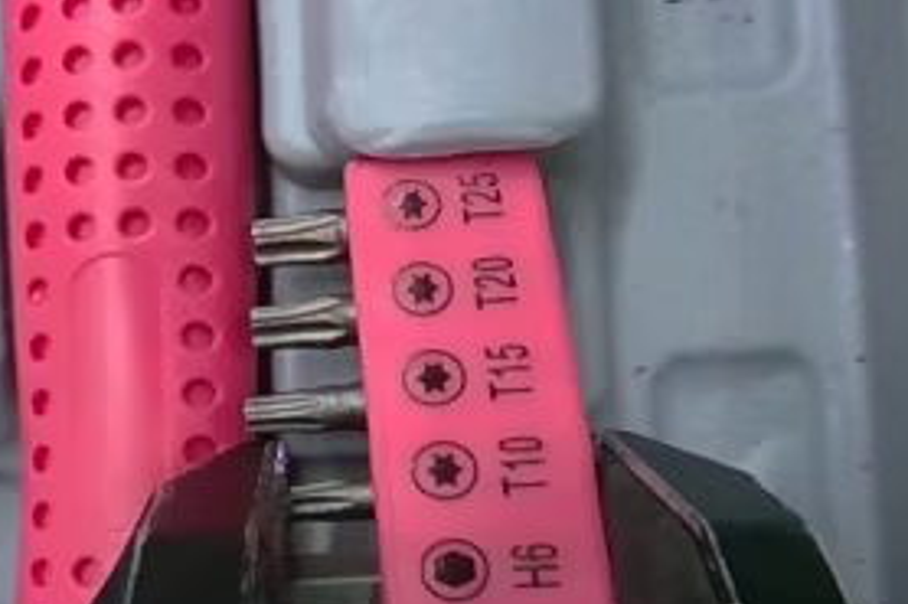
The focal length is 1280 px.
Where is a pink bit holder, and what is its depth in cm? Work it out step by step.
Pixel: (488, 455)
Opposite edges: (374, 474), (592, 456)
Size in the image = sqrt((592 - 374)^2 + (474 - 456)^2) = 219 px
True size ≈ 1.6 cm
Depth = focal length * true size / size in the image = 1280 * 1.6 / 219 = 9.4 cm
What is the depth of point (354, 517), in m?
0.100
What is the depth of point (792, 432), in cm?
10.7
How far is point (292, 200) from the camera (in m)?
0.111
